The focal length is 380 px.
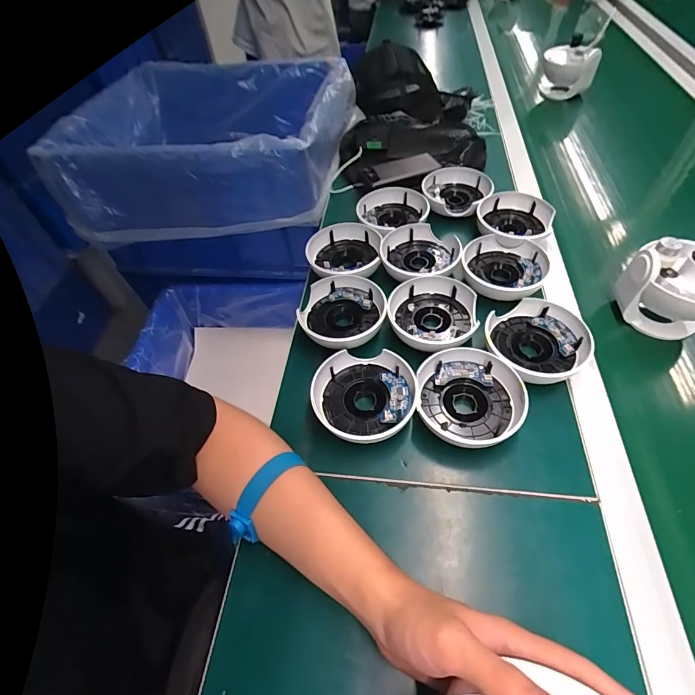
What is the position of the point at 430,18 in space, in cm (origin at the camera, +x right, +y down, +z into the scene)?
(30.8, -121.8, 140.7)

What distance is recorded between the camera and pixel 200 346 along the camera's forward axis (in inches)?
36.81

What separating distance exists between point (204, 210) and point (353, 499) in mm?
563

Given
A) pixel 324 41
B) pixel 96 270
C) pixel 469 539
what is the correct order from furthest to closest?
pixel 96 270
pixel 324 41
pixel 469 539

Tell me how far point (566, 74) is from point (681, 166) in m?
0.427

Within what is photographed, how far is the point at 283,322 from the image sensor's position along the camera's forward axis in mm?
881

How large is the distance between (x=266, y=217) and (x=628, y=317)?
1.902 ft

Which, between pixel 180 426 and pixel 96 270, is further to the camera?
pixel 96 270

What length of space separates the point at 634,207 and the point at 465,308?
0.992m

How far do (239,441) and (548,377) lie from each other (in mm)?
338

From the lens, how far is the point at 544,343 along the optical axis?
18.71 inches

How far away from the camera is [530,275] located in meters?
0.528

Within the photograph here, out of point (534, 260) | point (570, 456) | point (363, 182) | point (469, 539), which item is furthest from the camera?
point (363, 182)

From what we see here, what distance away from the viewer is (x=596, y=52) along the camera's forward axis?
33.58 inches

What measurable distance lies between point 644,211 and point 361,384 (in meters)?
1.178

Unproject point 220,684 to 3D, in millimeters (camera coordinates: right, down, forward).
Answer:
(-104, 276, 311)

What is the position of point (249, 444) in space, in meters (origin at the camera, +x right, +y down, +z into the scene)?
(-0.097, 0.096, 0.376)

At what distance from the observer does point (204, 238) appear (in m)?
0.727

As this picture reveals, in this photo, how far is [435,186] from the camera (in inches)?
27.07

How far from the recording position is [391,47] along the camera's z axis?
2.873 ft

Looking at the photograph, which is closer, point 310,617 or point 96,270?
point 310,617

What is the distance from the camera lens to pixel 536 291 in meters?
0.514

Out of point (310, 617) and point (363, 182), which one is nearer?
point (310, 617)
